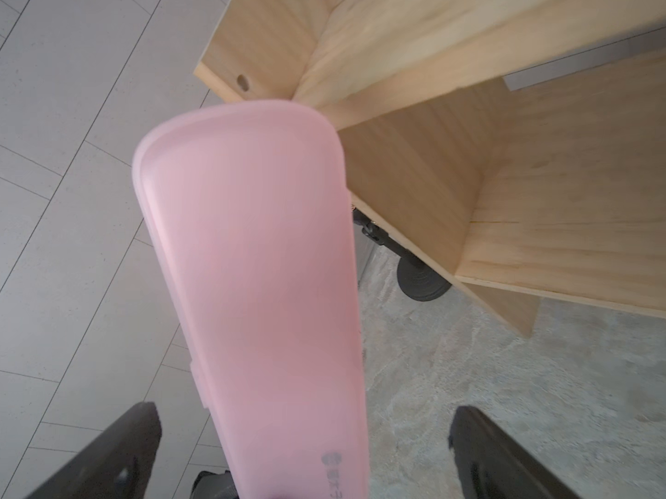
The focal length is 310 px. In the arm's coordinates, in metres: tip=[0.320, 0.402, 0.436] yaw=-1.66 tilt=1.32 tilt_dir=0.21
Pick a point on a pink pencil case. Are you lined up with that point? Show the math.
Pink pencil case: pixel (241, 192)
Going straight down, the gripper lands: below the picture
Gap right in the picture ≈ 0.006 m
Gap up in the picture ≈ 0.064 m
Picture right, in the arm's axes = (cos(yaw), sin(yaw)) = (cos(-1.66), sin(-1.66)) = (-0.089, -0.996)
Picture up, in the arm's axes = (-sin(yaw), cos(yaw)) = (0.996, -0.089)
Move = gap right * picture right + gap up * picture up = 0.006 * (-0.089, -0.996) + 0.064 * (0.996, -0.089) = (0.063, -0.012) m
Goal = tip + move = (0.320, 0.402) + (0.063, -0.012) = (0.383, 0.390) m
Distance to move = sqrt(0.063^2 + (-0.012)^2) = 0.064 m
Lined up (within 0.02 m)? 0.064 >= 0.02, so no
